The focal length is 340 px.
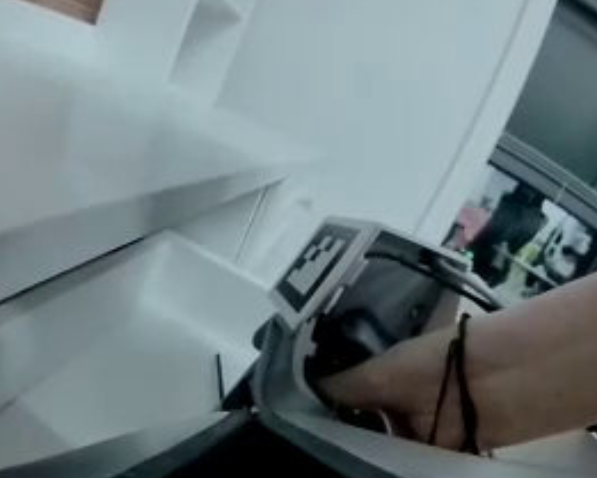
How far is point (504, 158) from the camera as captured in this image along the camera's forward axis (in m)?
1.378

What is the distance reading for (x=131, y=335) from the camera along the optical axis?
0.993ft

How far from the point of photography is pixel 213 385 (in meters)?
0.300

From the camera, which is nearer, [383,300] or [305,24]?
[383,300]

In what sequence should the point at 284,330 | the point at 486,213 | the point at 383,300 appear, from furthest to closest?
the point at 486,213 → the point at 383,300 → the point at 284,330

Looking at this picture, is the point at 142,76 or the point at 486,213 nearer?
the point at 142,76

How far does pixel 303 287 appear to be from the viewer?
0.182m

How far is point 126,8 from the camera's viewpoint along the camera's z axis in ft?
1.991

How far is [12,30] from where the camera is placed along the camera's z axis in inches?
17.12

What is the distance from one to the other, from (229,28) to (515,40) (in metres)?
0.957

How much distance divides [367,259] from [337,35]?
1.142 meters

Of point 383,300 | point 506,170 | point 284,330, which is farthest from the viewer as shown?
point 506,170

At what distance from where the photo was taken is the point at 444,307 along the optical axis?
0.647 feet

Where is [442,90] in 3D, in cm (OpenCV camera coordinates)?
(49.3, -49.5, 110.0)

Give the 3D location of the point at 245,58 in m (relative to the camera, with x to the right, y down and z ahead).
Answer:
(-0.169, -0.631, 1.115)

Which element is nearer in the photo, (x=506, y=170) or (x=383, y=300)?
(x=383, y=300)

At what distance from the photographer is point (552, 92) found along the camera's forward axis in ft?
4.555

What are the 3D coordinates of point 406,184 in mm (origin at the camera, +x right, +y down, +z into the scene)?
(376, -190, 1199)

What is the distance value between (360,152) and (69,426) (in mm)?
1140

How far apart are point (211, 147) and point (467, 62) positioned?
1185 millimetres

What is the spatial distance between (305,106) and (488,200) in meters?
0.974

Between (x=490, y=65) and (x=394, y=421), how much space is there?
1295mm

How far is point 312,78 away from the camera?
3.678 feet
